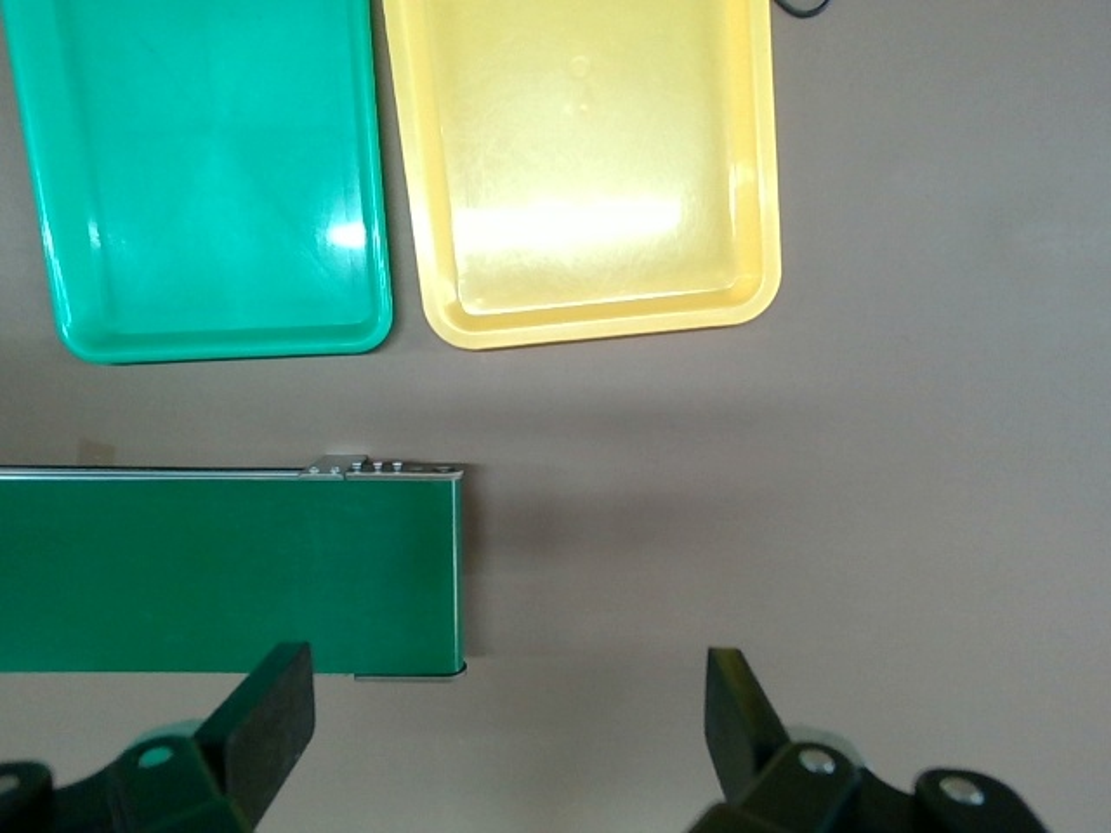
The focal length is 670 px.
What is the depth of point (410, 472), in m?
0.479
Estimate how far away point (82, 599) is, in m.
0.485
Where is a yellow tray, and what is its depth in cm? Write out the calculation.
Pixel: (582, 165)
Endpoints: (406, 176), (777, 159)
Size in the image = sqrt((777 - 406)^2 + (176 - 159)^2) = 371 px
Actual size: about 27.5 cm
Depth = focal length * actual size / size in the image = 670 * 27.5 / 371 = 49.7 cm
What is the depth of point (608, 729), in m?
0.581
